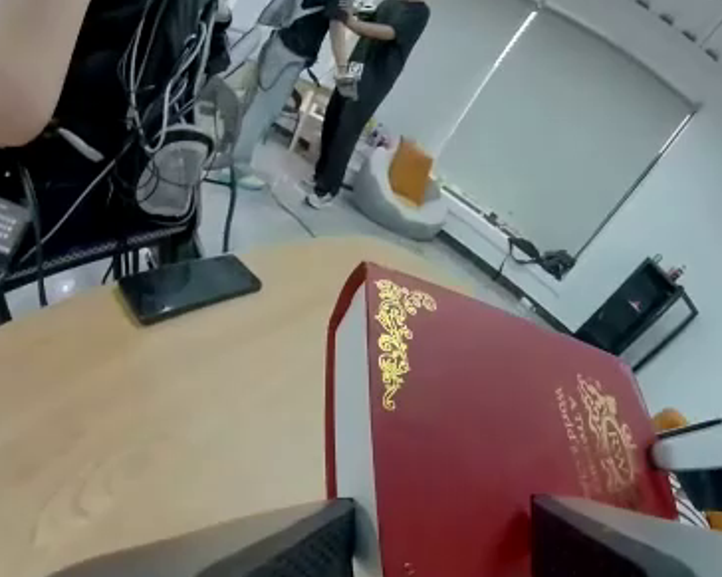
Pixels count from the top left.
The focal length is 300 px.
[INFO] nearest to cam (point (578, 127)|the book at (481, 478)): The book at (481, 478)
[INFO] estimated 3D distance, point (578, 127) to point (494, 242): 1.38 metres
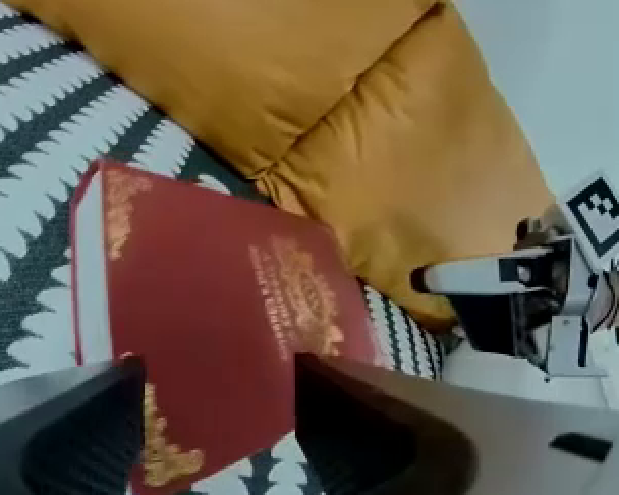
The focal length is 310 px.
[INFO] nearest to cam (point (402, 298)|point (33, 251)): Point (33, 251)
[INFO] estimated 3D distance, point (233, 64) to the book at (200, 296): 0.22 metres
